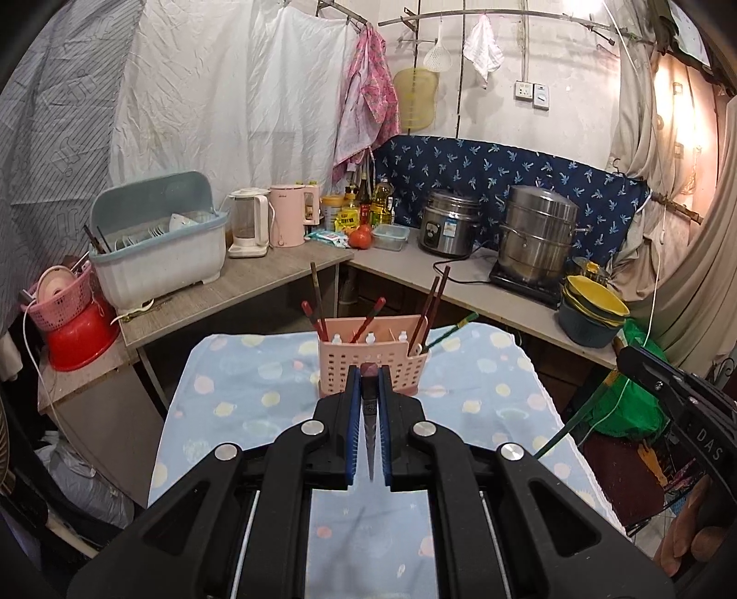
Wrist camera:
Q: Which sits closer to the camera, the spot at pixel (152, 129) or the pink perforated utensil holder near (391, 355), in this frame? Use a full sentence.
A: For the spot at pixel (152, 129) versus the pink perforated utensil holder near (391, 355), closer to the camera is the pink perforated utensil holder near (391, 355).
Q: Which is nearer to us in this shot, the desk near (239, 396) or the spot at pixel (531, 284)? Use a full sentence.
A: When the desk near (239, 396) and the spot at pixel (531, 284) are compared by distance to the camera, the closer is the desk near (239, 396).
Q: Find the distance between the spot at pixel (222, 271) and the camera. Use a full sentence.
A: The estimated depth of the spot at pixel (222, 271) from the camera is 0.809 meters.
Q: Which is at a greater distance from the camera, the spot at pixel (516, 375) or the spot at pixel (387, 361)? Use a full sentence.
A: Comparing the spot at pixel (387, 361) and the spot at pixel (516, 375), the more distant object is the spot at pixel (516, 375).
